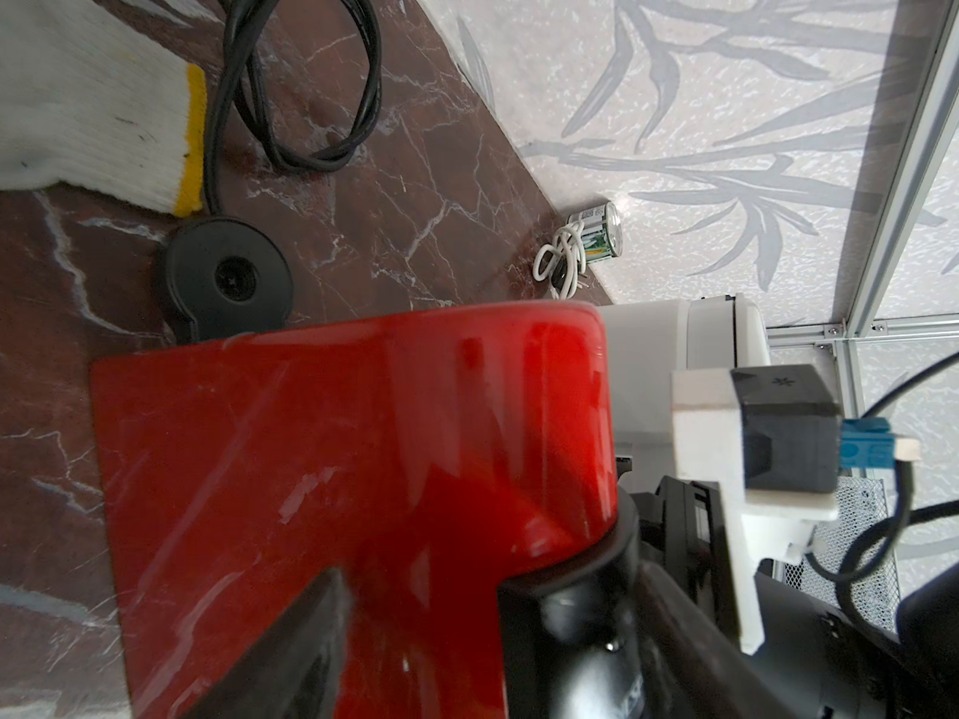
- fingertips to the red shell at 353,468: 1.6 inches
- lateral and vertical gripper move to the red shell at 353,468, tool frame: 1.3 inches to the left, then 0.9 inches up
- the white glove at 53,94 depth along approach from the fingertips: 4.8 inches
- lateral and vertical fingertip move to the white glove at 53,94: 6.7 inches to the left, then 4.1 inches up
